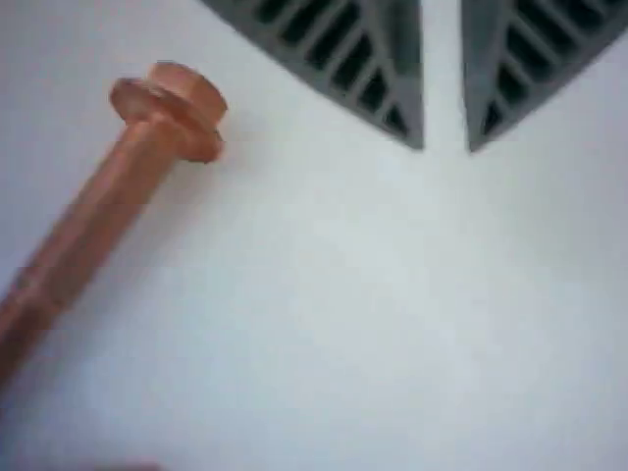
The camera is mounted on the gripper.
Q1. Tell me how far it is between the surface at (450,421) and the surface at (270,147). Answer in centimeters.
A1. 15.0 centimeters

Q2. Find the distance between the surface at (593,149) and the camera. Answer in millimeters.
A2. 155 millimeters

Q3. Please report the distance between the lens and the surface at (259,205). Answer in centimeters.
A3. 17.1 centimeters

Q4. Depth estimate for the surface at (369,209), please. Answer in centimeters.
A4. 16.9 centimeters

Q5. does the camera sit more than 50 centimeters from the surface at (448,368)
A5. no

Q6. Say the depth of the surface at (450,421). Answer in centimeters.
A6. 20.7 centimeters

